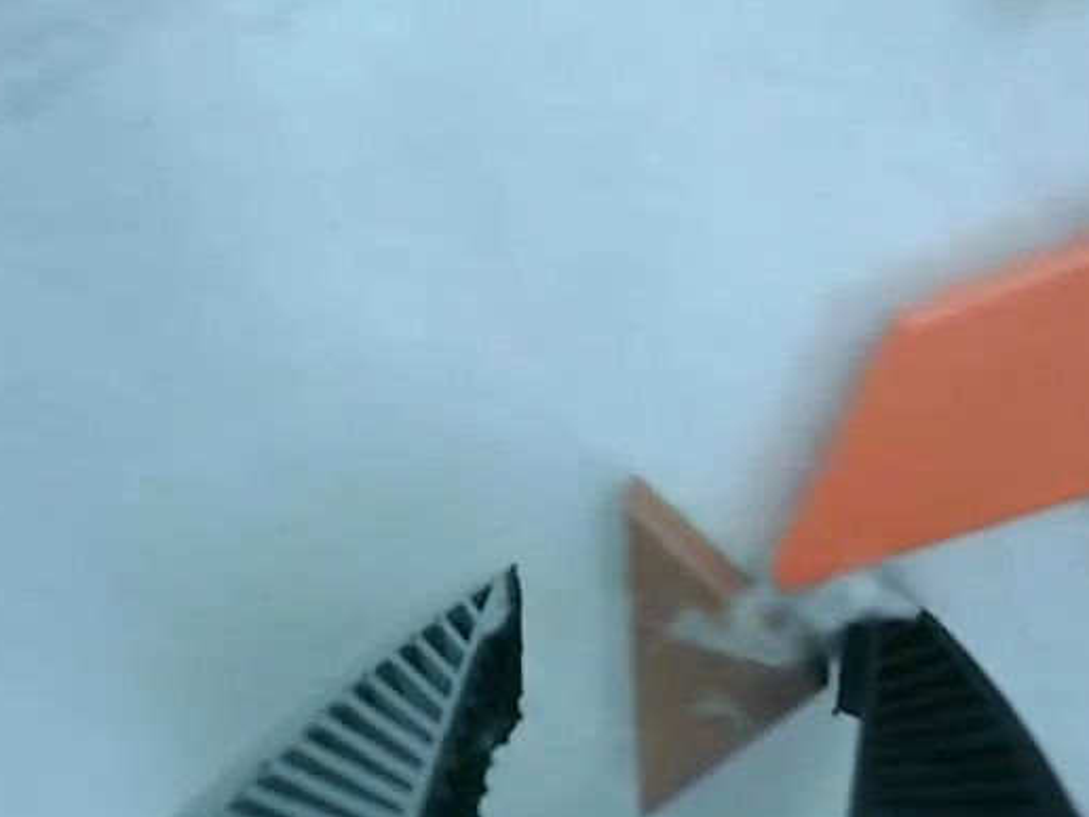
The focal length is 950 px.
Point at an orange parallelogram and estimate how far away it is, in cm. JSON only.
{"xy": [1073, 374], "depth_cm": 9.7}
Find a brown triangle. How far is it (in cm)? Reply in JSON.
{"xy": [701, 701], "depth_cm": 12.2}
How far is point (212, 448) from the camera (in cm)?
12.5
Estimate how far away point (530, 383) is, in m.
0.113
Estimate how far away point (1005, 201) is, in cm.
9.5
